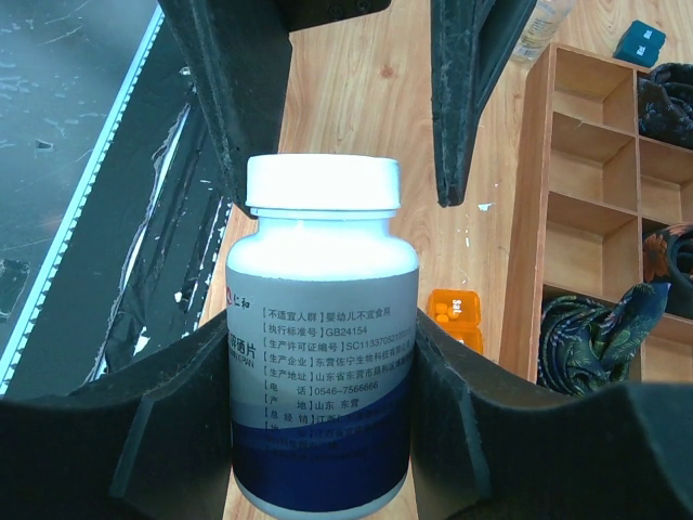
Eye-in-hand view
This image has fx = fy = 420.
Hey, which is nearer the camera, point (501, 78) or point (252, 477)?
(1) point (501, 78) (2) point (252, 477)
2

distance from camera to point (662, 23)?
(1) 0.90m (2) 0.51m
2

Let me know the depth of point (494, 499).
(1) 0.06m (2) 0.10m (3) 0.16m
1

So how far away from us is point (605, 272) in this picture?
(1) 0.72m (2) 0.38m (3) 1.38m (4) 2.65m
2

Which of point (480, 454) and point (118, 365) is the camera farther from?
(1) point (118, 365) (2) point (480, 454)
1

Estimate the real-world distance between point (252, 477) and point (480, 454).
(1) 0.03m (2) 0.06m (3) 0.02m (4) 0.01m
2

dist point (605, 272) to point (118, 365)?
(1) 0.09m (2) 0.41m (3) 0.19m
2

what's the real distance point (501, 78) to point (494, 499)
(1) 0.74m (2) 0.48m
2

